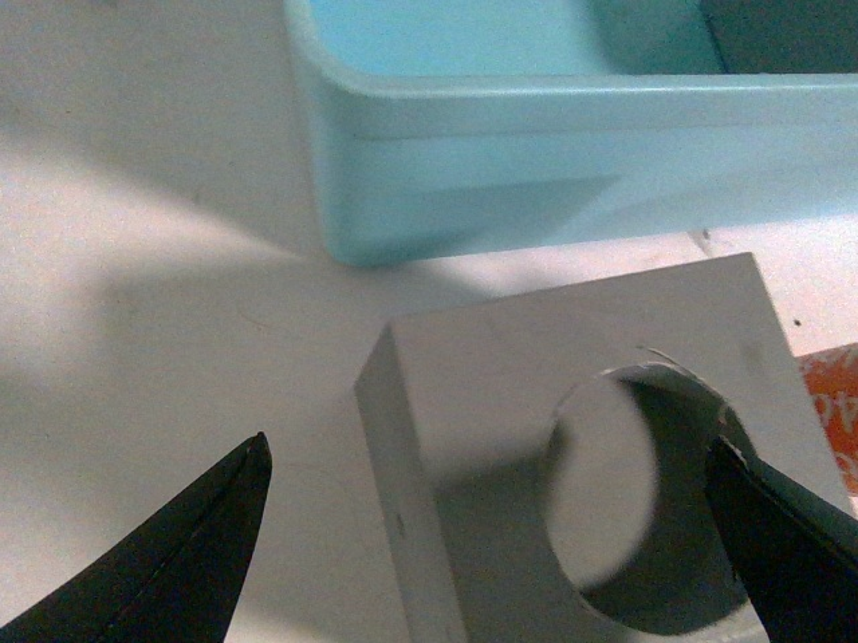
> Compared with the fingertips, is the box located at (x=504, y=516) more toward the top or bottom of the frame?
bottom
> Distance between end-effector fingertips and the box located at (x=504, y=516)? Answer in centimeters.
1.5 centimeters
